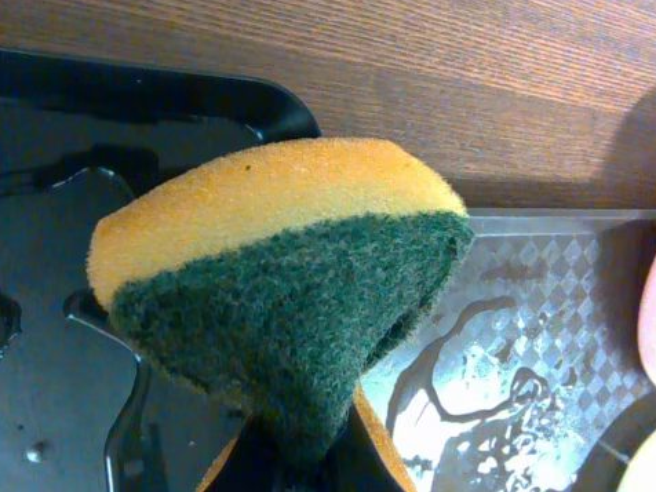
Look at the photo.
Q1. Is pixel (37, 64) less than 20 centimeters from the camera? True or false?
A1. True

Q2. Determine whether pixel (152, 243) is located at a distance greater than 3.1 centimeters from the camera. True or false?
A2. True

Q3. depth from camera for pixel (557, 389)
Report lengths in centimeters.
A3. 27.7 centimeters

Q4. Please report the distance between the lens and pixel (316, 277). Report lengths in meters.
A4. 0.068 meters

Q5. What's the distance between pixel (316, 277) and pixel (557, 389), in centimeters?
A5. 26.6 centimeters

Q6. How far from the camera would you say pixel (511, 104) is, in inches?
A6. 9.3 inches

